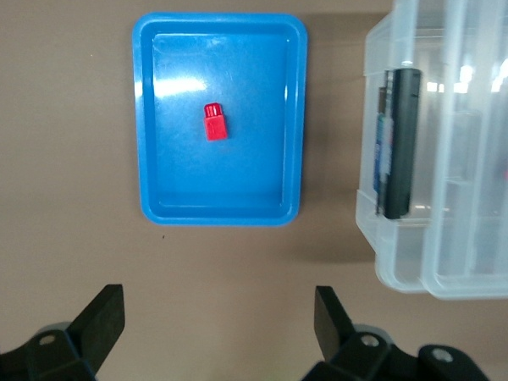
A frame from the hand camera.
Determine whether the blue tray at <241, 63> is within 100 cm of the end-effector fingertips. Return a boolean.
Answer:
true
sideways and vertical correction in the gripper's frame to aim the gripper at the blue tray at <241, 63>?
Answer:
1.3 cm right and 21.9 cm up
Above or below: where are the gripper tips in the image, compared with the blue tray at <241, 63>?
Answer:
below
